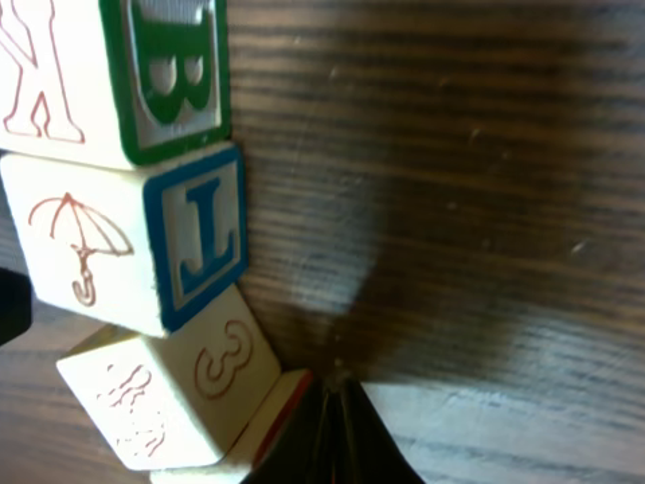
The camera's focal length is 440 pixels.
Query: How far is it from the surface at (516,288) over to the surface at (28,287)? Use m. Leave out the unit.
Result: 0.116
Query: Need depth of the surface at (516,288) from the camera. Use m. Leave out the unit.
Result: 0.081
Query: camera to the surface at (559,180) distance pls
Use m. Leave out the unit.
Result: 0.071
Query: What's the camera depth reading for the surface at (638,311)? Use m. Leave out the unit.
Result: 0.074
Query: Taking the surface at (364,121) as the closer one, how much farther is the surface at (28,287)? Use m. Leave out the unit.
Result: 0.033
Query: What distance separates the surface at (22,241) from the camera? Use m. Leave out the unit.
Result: 0.079
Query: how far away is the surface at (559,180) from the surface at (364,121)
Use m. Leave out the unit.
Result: 0.035
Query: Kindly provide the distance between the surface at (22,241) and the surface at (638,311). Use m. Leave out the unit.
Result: 0.110
